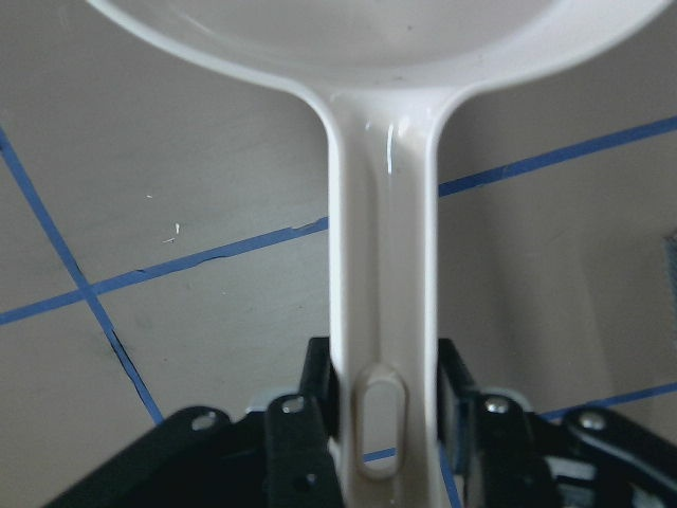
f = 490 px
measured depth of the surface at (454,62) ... 17.4 centimetres
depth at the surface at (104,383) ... 40.1 centimetres
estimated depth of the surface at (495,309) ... 38.3 centimetres
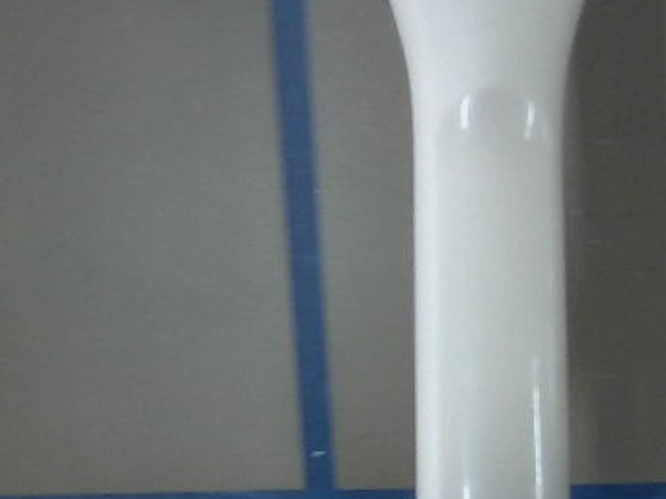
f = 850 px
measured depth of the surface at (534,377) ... 12.4 centimetres
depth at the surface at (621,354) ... 23.5 centimetres
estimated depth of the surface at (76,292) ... 26.5 centimetres
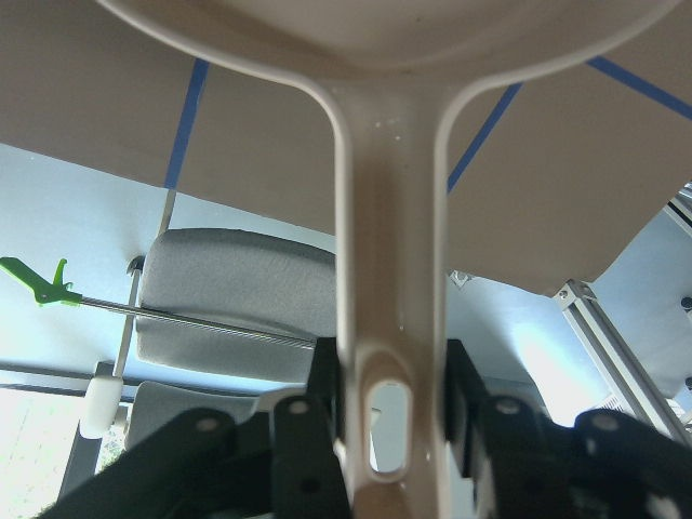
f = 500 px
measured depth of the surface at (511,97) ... 44.5 centimetres
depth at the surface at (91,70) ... 37.9 centimetres
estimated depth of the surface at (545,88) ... 44.2 centimetres
